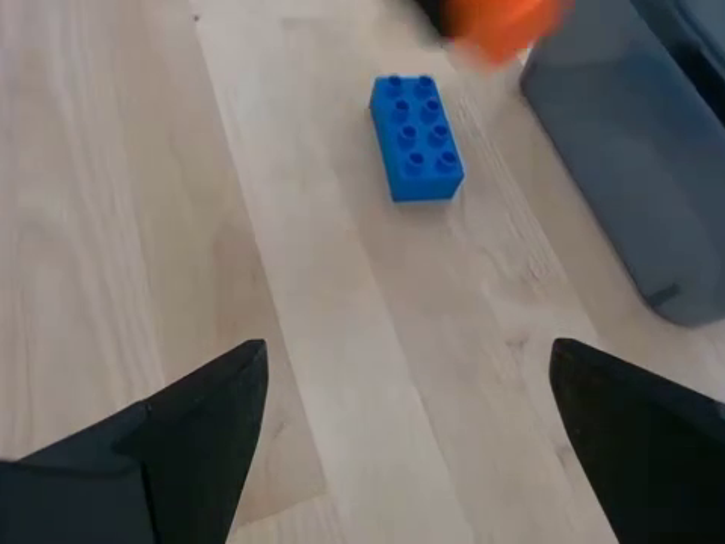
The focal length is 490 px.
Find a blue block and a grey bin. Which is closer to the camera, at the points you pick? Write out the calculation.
Blue block: pixel (414, 139), depth ≈ 23.0 cm
Grey bin: pixel (692, 166), depth ≈ 19.5 cm
Comparison: 19.5 < 23.0
Answer: grey bin
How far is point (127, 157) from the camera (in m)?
0.224
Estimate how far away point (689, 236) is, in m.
0.205
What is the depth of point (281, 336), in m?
0.201
